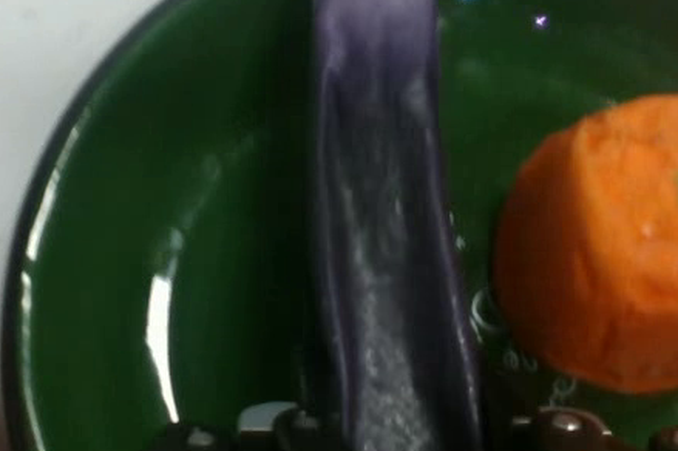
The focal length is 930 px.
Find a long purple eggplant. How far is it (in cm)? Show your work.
Pixel: (388, 212)
Endpoints: (314, 207), (443, 193)
Size in pixels = sqrt((443 - 314)**2 + (207 - 193)**2) = 130 px
Actual size ~ 2.4 cm
Distance from the camera = focal length * actual size / size in pixels = 930 * 2.4 / 130 = 17.2 cm
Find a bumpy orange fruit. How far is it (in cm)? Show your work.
Pixel: (620, 258)
Endpoints: (613, 107), (613, 389)
Size in pixels = 389 - 107 = 282 px
Actual size ~ 6.1 cm
Distance from the camera = focal length * actual size / size in pixels = 930 * 6.1 / 282 = 20.1 cm
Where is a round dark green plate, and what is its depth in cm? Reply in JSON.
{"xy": [135, 322], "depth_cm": 23.3}
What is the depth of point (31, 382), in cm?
21.0
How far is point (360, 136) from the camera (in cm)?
18.1
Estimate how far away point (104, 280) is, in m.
0.23
